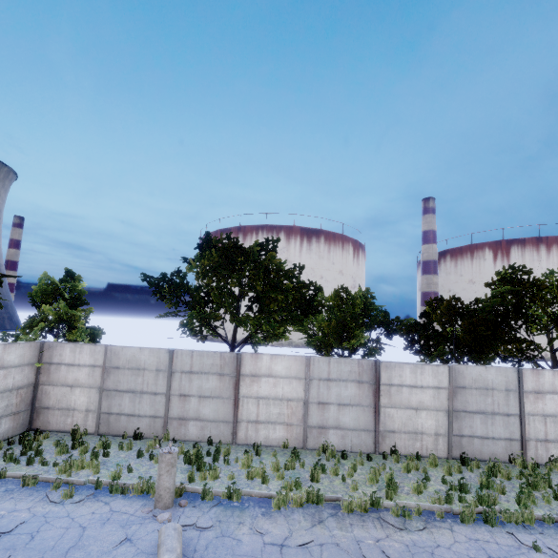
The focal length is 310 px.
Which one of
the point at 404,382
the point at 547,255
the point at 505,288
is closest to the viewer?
the point at 404,382

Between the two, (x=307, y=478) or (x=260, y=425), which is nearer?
(x=307, y=478)

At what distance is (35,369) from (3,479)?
506 cm

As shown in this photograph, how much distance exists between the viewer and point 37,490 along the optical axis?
27.4ft

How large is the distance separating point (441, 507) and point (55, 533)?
9780 millimetres

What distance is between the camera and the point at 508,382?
12.5 meters

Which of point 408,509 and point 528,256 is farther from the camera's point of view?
point 528,256

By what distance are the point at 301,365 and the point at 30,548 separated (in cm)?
924

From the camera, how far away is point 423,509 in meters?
8.45

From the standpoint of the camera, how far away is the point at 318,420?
12433 millimetres

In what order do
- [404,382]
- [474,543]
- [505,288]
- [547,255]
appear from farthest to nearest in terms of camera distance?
[547,255], [505,288], [404,382], [474,543]

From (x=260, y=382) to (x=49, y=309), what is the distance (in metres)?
10.6

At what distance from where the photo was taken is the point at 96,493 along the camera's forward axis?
837cm

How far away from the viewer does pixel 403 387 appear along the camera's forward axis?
12.4 meters

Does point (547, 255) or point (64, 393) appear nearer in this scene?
point (64, 393)

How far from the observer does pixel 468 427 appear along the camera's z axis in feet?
40.1

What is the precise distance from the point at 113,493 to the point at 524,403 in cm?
1509

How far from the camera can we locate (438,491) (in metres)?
9.49

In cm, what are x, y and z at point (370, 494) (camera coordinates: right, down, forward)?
(259, 613, 848)

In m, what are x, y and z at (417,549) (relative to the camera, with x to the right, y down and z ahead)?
(3.17, 6.24, 6.84)

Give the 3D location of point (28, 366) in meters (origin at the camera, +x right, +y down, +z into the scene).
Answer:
(-10.41, 3.68, 12.51)

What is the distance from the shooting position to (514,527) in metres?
7.79

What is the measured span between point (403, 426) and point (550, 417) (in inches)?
234
